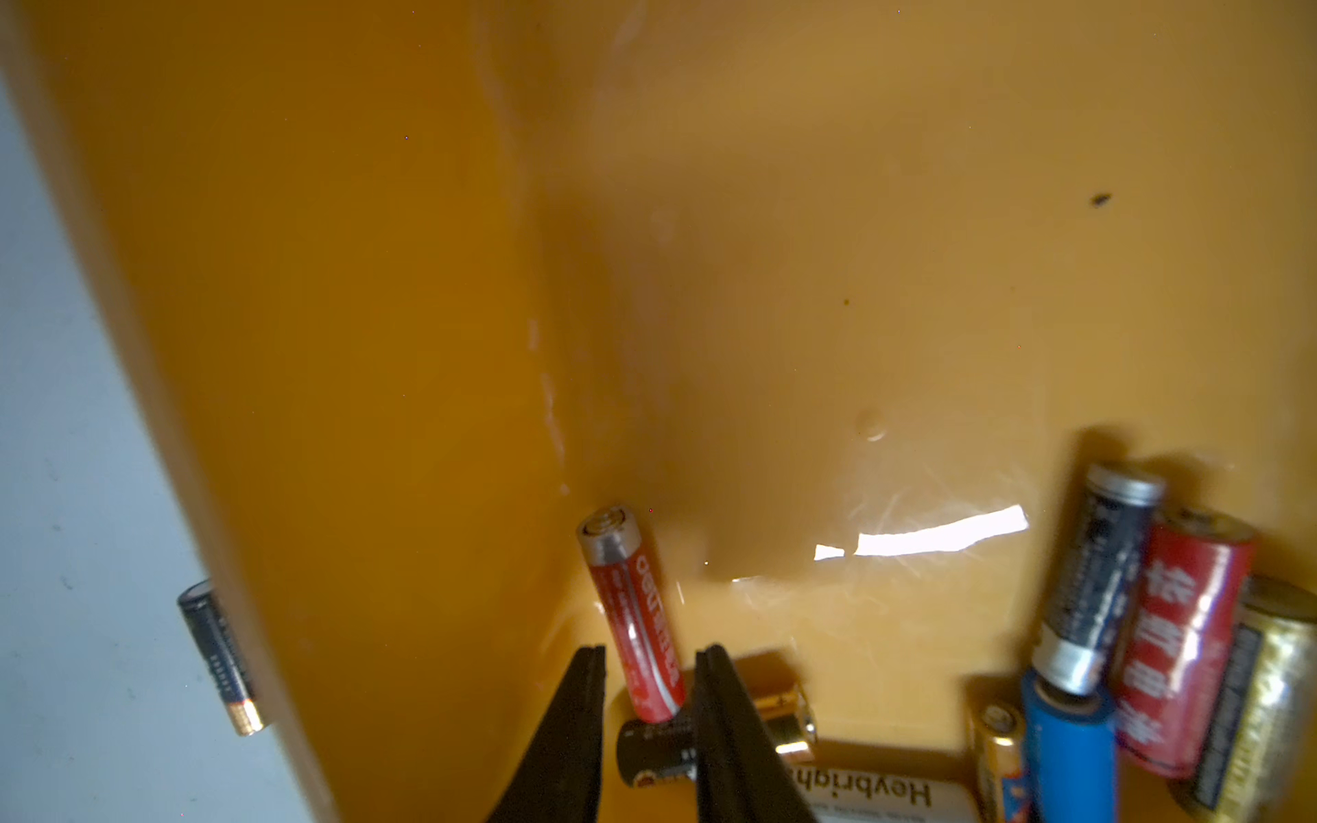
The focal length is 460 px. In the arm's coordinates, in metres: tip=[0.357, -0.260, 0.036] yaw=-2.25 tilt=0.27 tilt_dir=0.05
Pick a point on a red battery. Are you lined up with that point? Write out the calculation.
Red battery: pixel (630, 605)
Going straight down, the gripper lands at: (662, 622)
Error right in the picture ≈ -0.007 m
Error up in the picture ≈ 0.005 m
Picture right, in the arm's axes = (cos(yaw), sin(yaw)) = (cos(-2.25), sin(-2.25)) = (-0.628, -0.778)
Picture up, in the arm's axes = (-sin(yaw), cos(yaw)) = (0.778, -0.628)
Move = error right · picture right + error up · picture up = -0.007 · (-0.628, -0.778) + 0.005 · (0.778, -0.628) = (0.008, 0.002) m
New position = tip + move = (0.357, -0.260) + (0.008, 0.002) = (0.365, -0.258) m
Length of the move = √(0.008² + 0.002²) = 0.008 m
Lined up (within 0.02 m)? 0.008 < 0.02, so yes
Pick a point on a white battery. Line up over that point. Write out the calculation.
White battery: pixel (877, 795)
Going straight down, the gripper lands at: (662, 622)
Error right in the picture ≈ 0.051 m
Error up in the picture ≈ -0.038 m
Picture right, in the arm's axes = (cos(yaw), sin(yaw)) = (cos(-2.25), sin(-2.25)) = (-0.628, -0.778)
Picture up, in the arm's axes = (-sin(yaw), cos(yaw)) = (0.778, -0.628)
Move = error right · picture right + error up · picture up = 0.051 · (-0.628, -0.778) + (-0.038) · (0.778, -0.628) = (-0.062, -0.016) m
New position = tip + move = (0.357, -0.260) + (-0.062, -0.016) = (0.295, -0.276) m
Length of the move = √((-0.062)² + (-0.016)²) = 0.064 m
Lined up to begin with (within 0.02 m)? 0.064 ≥ 0.02, so no
